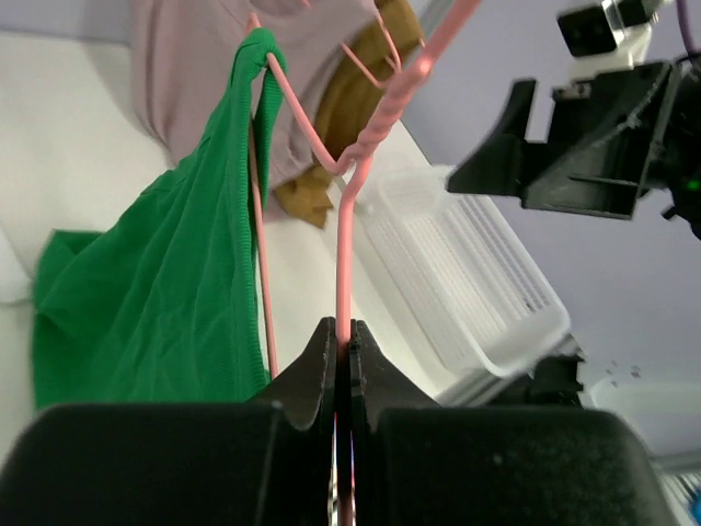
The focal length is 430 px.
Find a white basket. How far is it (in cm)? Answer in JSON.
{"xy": [480, 298], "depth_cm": 79.4}
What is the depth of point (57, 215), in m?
0.486
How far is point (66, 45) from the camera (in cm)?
61.3
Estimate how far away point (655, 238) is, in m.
0.746
